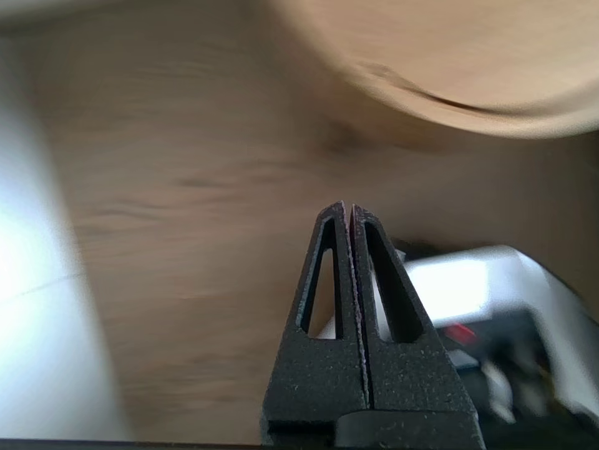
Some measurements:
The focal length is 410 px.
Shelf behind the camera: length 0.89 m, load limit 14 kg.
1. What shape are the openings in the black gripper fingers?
tall, narrow triangles
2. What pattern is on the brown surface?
wood grain
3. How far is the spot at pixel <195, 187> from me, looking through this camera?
91.8 cm
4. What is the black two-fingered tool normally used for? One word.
gripping
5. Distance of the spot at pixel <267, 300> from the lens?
94.9 cm
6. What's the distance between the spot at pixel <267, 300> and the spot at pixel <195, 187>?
30.6 cm
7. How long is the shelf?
0.89 m
